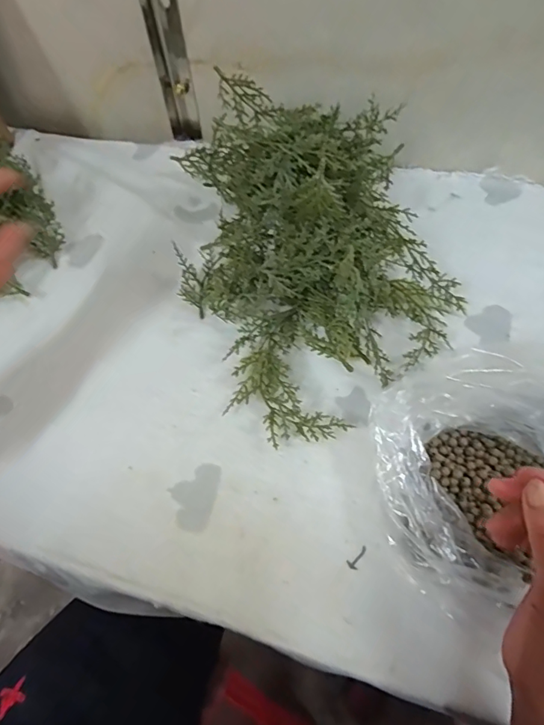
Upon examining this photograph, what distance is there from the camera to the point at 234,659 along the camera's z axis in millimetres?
852

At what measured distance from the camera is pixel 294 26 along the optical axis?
474mm

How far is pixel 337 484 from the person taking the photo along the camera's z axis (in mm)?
369

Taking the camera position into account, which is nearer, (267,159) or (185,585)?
(185,585)

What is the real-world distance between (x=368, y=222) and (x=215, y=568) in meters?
0.337

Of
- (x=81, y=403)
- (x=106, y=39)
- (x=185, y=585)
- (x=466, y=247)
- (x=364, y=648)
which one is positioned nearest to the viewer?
(x=364, y=648)

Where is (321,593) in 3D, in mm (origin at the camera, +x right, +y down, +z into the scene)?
(36, 169, 333)

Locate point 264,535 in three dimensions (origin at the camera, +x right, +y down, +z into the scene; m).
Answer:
(-0.006, 0.136, 0.356)

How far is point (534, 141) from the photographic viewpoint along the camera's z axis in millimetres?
498

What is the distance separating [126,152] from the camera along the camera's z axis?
62.4cm

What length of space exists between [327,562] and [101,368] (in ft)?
0.884

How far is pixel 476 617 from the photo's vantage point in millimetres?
308

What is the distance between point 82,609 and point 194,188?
524 millimetres

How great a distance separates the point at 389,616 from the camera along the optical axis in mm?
313

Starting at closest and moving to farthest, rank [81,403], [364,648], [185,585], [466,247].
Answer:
1. [364,648]
2. [185,585]
3. [81,403]
4. [466,247]

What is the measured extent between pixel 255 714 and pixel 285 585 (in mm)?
551

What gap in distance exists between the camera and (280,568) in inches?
13.57

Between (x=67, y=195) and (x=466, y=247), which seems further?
(x=67, y=195)

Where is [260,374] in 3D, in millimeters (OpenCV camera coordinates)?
(-10, 11, 412)

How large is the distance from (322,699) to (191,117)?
102.7 centimetres

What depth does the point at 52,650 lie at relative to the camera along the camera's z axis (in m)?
0.494

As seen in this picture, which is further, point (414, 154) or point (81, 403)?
point (414, 154)

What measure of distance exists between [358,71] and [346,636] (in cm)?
52.5
